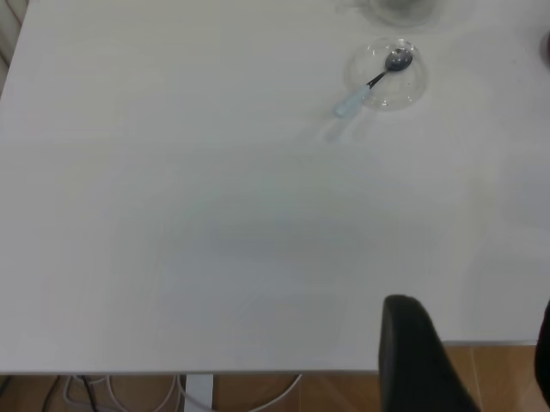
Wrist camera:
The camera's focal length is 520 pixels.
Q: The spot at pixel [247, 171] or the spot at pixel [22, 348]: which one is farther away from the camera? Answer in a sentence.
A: The spot at pixel [247, 171] is further away.
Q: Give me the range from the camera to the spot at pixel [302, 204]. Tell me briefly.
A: Estimated at 51.5 cm.
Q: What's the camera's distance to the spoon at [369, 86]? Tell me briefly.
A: About 56.8 cm from the camera.
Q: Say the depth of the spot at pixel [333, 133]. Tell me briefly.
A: Roughly 54.9 cm from the viewpoint.
